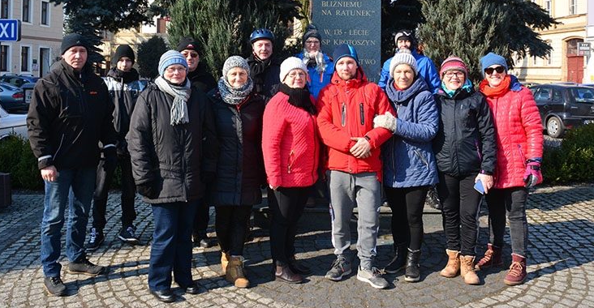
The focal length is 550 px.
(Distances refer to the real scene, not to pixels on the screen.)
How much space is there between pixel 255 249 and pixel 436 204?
2.13 metres

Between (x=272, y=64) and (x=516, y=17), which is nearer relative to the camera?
(x=272, y=64)

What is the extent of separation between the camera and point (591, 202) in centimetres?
764

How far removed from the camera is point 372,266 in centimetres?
462

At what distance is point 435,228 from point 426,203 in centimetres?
29

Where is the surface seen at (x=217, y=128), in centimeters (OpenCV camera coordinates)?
(-64, -20, 442)

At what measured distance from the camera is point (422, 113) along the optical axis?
14.6 feet

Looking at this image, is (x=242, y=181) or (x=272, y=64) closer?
(x=242, y=181)

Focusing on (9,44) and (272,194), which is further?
(9,44)

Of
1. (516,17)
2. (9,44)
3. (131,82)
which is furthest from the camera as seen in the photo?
(9,44)

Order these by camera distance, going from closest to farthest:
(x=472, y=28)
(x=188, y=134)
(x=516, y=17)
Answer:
(x=188, y=134) < (x=472, y=28) < (x=516, y=17)

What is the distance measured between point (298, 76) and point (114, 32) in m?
7.87

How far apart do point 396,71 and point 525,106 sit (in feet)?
3.48

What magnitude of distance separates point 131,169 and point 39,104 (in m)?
1.38

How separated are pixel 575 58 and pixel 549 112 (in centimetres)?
2620

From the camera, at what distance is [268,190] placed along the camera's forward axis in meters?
4.74

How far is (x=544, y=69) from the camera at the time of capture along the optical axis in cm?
4218

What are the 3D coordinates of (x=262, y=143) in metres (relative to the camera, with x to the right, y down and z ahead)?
(-0.27, -0.08, 4.41)

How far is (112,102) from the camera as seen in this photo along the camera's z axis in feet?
16.4

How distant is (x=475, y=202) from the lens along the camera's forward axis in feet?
14.9

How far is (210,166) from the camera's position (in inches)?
170

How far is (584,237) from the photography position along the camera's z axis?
19.4 ft

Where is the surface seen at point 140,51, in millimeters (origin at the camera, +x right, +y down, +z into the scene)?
(-5555, -3651, 19749)
